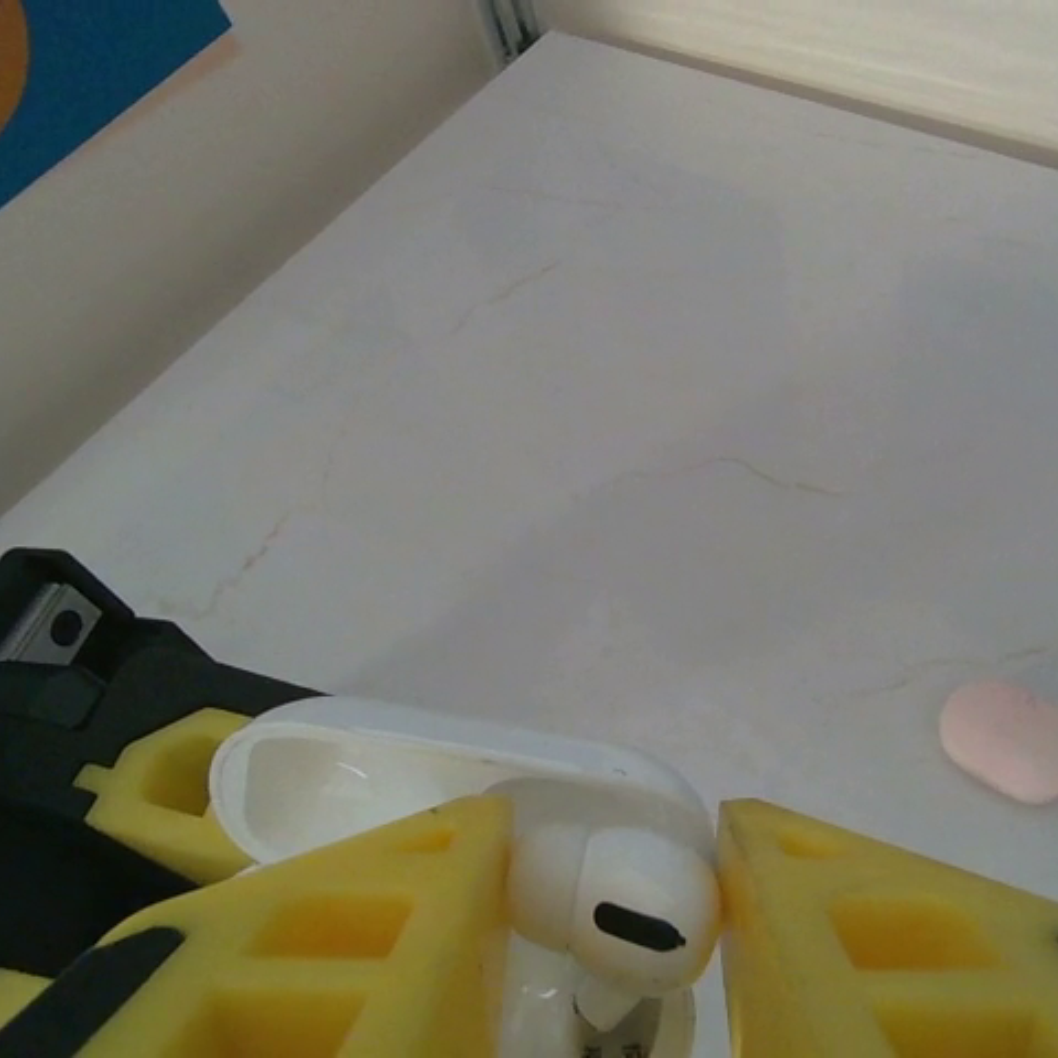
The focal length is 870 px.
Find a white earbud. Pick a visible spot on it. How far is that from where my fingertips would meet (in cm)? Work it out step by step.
Where the fingertips would meet: pixel (616, 839), depth ≈ 9.4 cm
White earbud: pixel (620, 898), depth ≈ 8.5 cm
Forward = object depth - fingertip depth = 8.5 - 9.4 = -0.9 cm
Right of the fingertips ≈ 0.0 cm
Down from the fingertips ≈ 0.2 cm
Distance = sqrt(forward^2 + right^2 + down^2) = sqrt((-0.9)^2 + 0.0^2 + 0.2^2) = 0.9 cm
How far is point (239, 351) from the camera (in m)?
0.633
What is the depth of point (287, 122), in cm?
68.1
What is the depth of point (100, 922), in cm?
13.2
